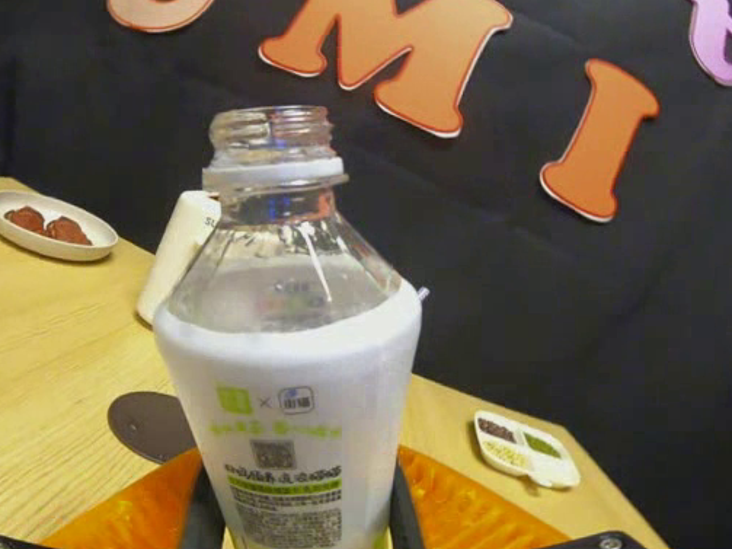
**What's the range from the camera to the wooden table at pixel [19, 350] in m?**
roughly 0.283 metres

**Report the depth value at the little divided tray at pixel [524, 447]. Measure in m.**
roughly 0.524 metres

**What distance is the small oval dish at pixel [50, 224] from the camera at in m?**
roughly 0.511 metres

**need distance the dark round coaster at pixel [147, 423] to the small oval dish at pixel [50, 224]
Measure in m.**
roughly 0.390 metres

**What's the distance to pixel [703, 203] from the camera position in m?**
roughly 0.699 metres

